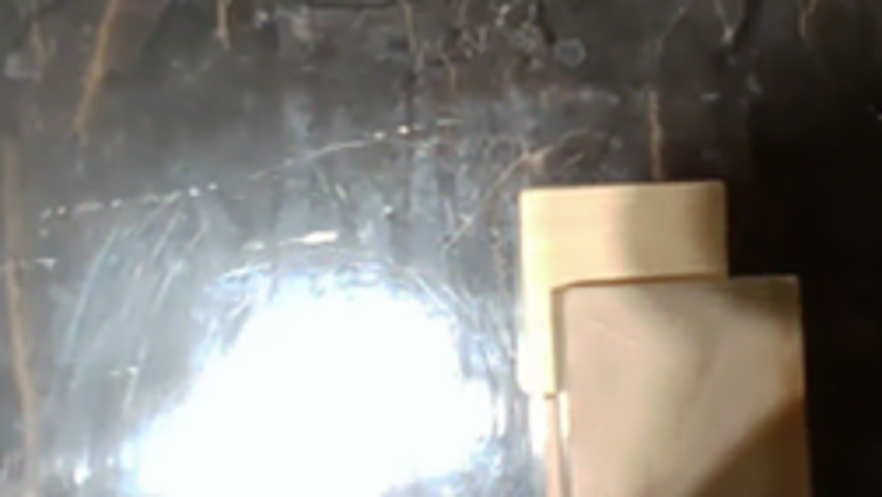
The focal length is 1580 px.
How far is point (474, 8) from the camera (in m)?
0.259
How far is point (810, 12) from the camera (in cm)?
25.7
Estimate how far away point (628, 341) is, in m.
0.196
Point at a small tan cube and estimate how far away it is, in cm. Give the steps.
Location: (684, 449)
Opposite edges: (561, 412), (802, 400)
Size in pixels = √((802 - 561)² + (412 - 400)²) = 241 px
Real size ≈ 3.0 cm
Depth = focal length × real size / size in pixels = 1580 × 3.0 / 241 = 19.7 cm
